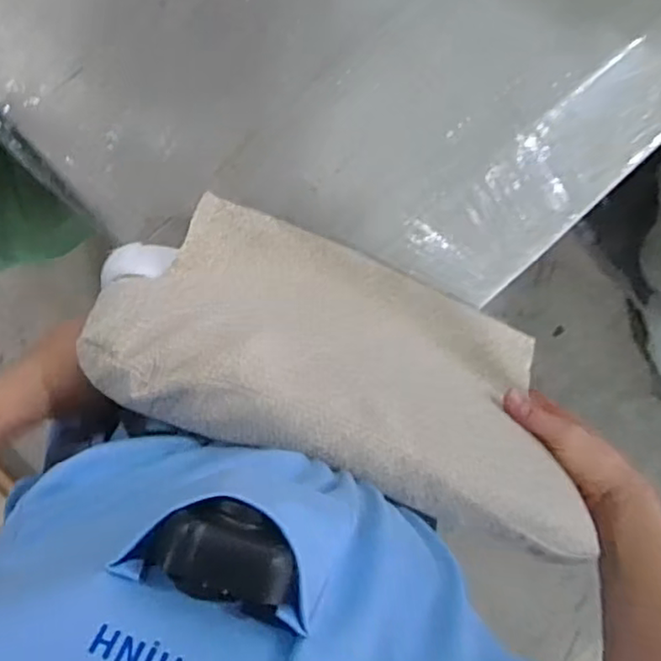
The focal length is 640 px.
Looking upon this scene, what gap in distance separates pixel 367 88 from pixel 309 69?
0.056 m

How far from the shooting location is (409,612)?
11.81 inches

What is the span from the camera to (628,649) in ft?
1.607

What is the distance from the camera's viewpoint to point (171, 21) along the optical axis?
0.567m

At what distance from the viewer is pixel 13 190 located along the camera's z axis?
715 mm

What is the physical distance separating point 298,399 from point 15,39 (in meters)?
0.428

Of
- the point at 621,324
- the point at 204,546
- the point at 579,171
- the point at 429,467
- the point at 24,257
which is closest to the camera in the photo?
the point at 204,546

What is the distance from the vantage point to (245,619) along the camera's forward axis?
230 millimetres

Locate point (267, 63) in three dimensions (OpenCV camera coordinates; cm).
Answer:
(-6.0, -24.7, 58.6)

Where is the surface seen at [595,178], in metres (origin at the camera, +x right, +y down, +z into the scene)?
(0.265, -0.153, 0.672)

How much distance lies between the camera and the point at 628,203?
137.3cm

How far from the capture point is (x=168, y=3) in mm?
565

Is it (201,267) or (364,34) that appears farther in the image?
(364,34)

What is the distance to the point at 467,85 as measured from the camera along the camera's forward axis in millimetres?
620

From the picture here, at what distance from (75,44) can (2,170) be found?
0.664 ft

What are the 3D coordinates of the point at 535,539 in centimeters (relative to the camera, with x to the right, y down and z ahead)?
(14.7, 15.2, 48.3)

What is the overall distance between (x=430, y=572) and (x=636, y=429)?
1420mm

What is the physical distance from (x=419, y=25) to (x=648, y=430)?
128.0 cm

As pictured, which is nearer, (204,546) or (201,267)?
(204,546)

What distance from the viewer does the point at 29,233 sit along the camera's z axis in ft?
2.653

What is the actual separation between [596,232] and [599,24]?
0.867 meters

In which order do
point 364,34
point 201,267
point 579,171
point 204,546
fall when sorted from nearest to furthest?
point 204,546
point 201,267
point 364,34
point 579,171
